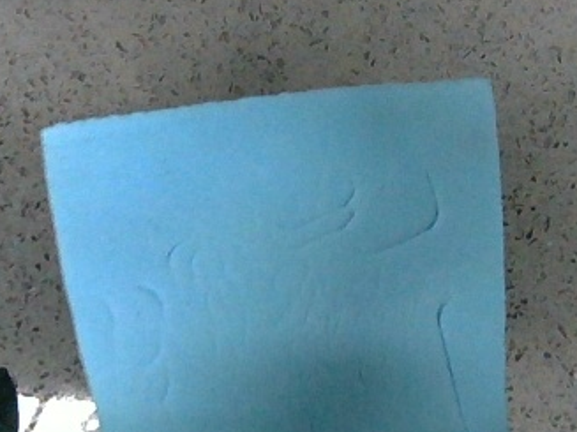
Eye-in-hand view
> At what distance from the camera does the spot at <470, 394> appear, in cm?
9.0 cm
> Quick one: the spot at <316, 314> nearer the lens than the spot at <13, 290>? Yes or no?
yes
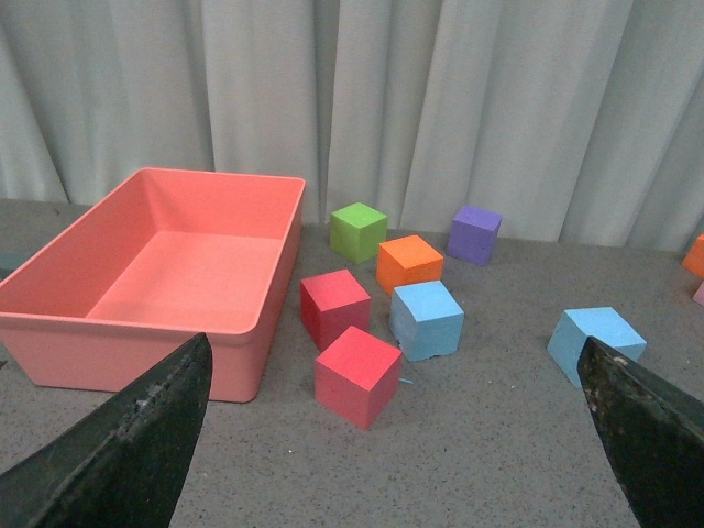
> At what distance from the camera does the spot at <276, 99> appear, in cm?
63.2 cm
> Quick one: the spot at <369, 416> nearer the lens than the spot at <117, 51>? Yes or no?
yes
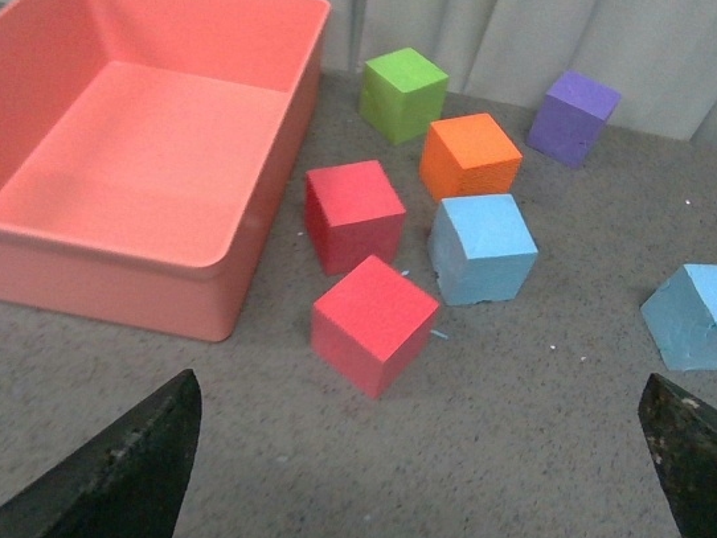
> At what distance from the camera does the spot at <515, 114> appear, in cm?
59.5 cm
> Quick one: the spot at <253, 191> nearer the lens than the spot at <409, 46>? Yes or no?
yes
